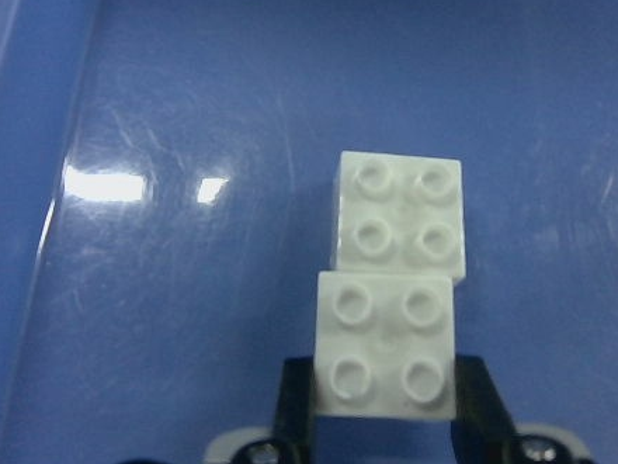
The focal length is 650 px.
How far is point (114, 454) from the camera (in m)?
0.155
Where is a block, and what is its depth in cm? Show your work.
Position in the image: (382, 359)
Edge pixels: (383, 416), (388, 274)
Apparent span = sqrt((388 - 383)^2 + (416 - 274)^2) = 142 px
Physical span ≈ 3.1 cm
Depth = focal length * physical span / apparent span = 650 * 3.1 / 142 = 14.2 cm
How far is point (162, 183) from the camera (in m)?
0.184
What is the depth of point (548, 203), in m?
0.194
